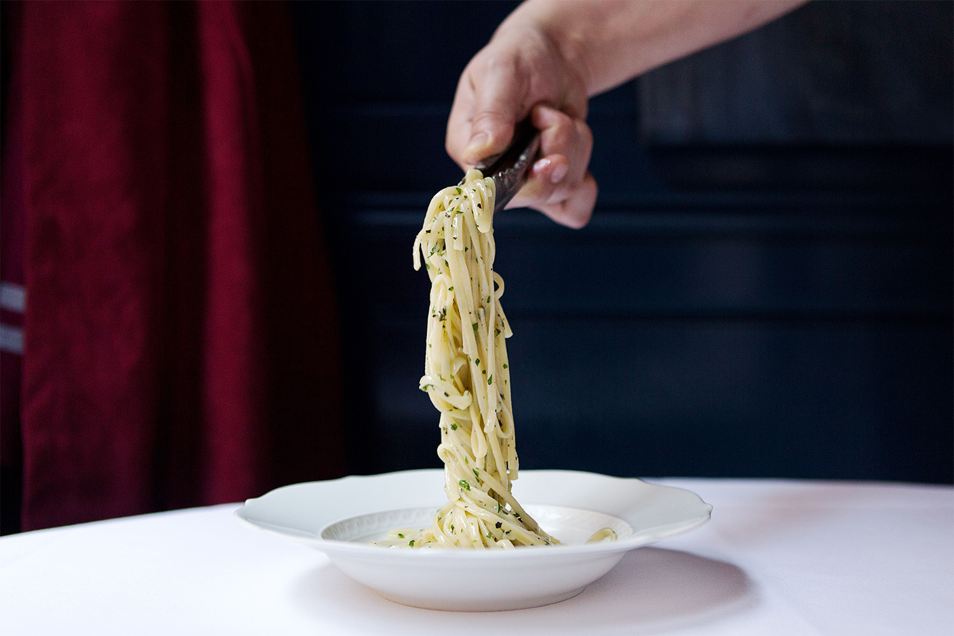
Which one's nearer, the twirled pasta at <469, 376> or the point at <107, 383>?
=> twirled pasta at <469, 376>
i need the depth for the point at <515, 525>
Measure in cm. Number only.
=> 64.1
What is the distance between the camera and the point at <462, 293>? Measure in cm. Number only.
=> 68.2
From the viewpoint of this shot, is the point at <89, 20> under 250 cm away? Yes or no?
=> Yes
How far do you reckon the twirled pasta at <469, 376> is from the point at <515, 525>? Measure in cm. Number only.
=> 8.9
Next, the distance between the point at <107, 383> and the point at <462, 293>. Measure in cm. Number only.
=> 45.7
